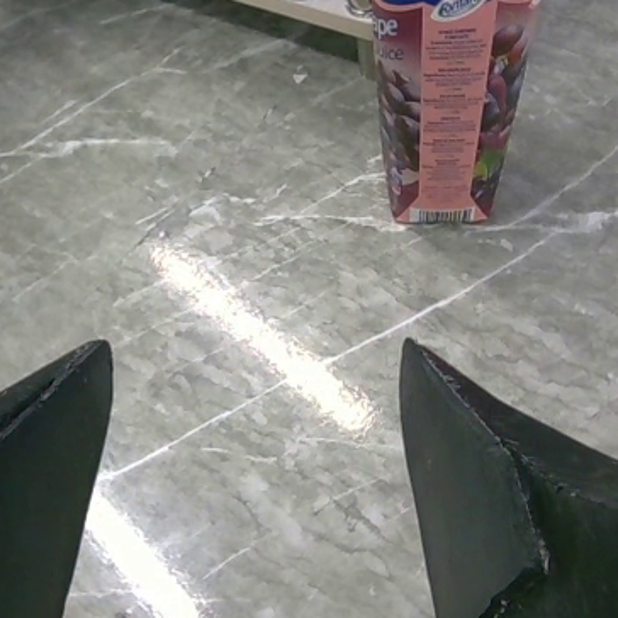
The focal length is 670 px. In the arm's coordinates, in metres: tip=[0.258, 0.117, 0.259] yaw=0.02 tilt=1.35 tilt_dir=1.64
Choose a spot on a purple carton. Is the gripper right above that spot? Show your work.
Purple carton: at (452, 41)
Going straight down, the gripper lands at: (361, 509)
Gap right in the image ≈ 0.063 m
Gap up in the image ≈ 0.170 m
Image right, in the arm's axes = (cos(yaw), sin(yaw)) = (cos(0.02), sin(0.02)) = (1.000, 0.020)
Image up, in the arm's axes = (-sin(yaw), cos(yaw)) = (-0.020, 1.000)
Move = gap right · image right + gap up · image up = 0.063 · (1.000, 0.020) + 0.170 · (-0.020, 1.000) = (0.060, 0.171) m
New position = tip + move = (0.258, 0.117) + (0.060, 0.171) = (0.318, 0.288) m
Distance to move = √(0.060² + 0.171²) = 0.181 m
Lined up (within 0.02 m)? 0.181 ≥ 0.02, so no
